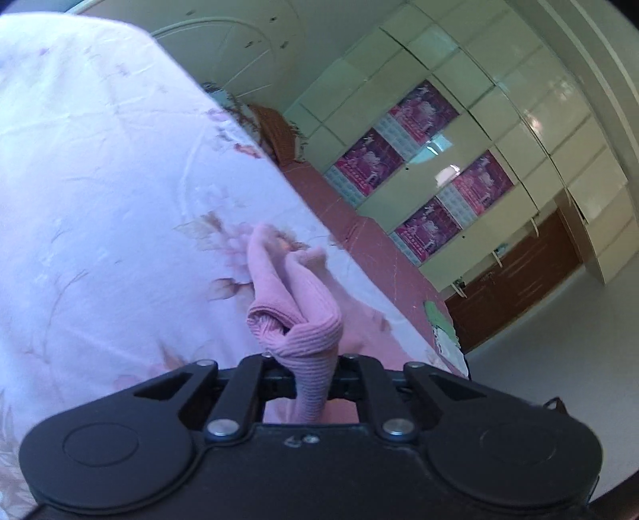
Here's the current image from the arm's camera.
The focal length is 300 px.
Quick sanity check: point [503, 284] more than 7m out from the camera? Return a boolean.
false
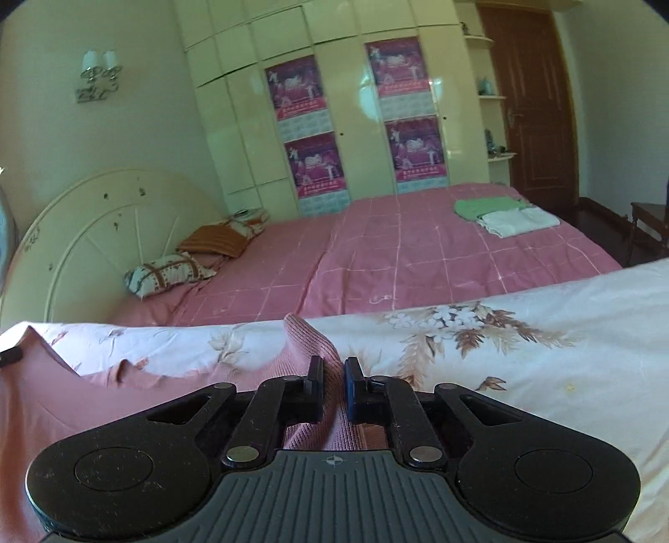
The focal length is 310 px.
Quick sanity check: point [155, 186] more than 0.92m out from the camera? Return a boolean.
true
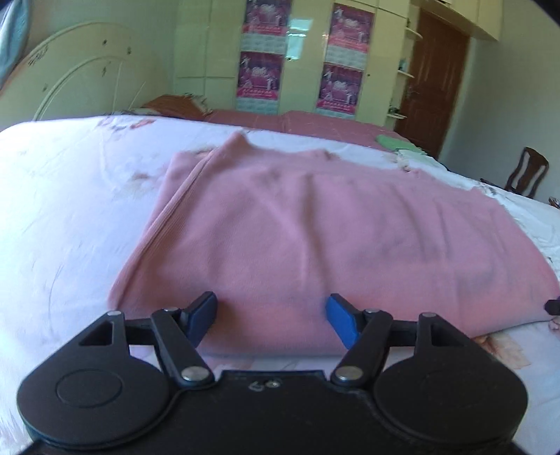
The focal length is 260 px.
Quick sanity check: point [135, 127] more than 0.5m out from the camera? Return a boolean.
false
